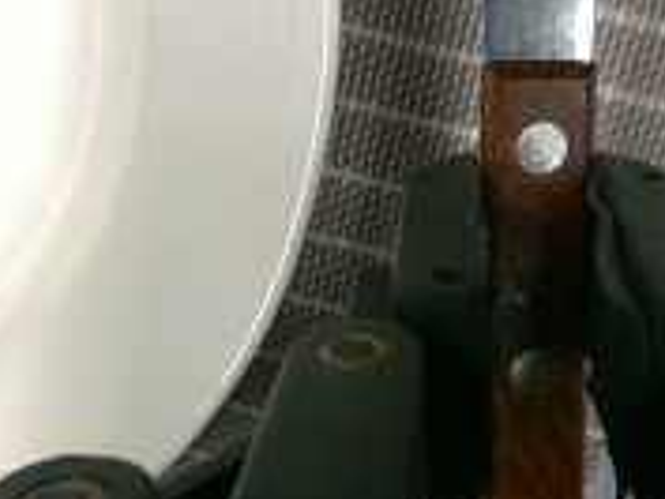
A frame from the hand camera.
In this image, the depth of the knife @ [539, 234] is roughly 97mm.
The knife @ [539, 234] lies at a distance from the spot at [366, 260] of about 66mm.
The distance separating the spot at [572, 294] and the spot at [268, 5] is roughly 62mm.
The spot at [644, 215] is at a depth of 88mm.
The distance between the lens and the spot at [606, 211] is 94mm.
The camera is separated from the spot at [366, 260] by 160mm.
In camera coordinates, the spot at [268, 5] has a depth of 122mm.
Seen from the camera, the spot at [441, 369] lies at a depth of 78mm.
